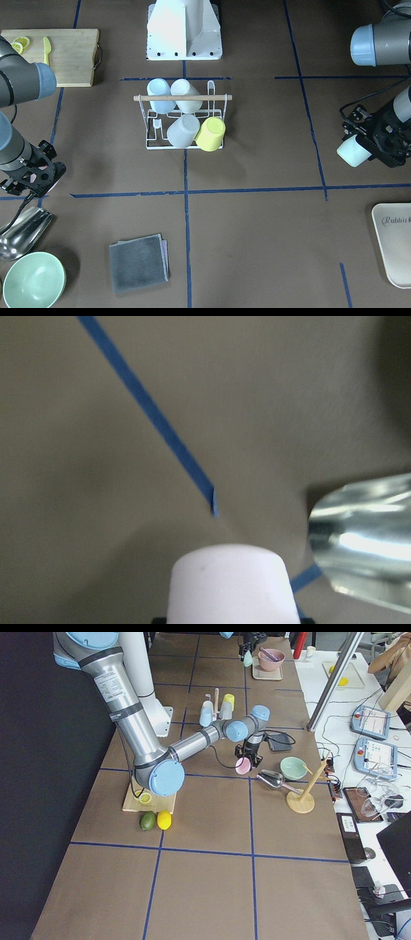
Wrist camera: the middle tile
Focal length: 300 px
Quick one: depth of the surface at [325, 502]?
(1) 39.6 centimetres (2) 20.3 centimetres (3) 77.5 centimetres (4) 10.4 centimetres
2
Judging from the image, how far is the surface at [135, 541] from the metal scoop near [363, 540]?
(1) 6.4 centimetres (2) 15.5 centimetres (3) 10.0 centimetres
2
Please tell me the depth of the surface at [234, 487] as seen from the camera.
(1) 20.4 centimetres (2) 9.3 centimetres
1
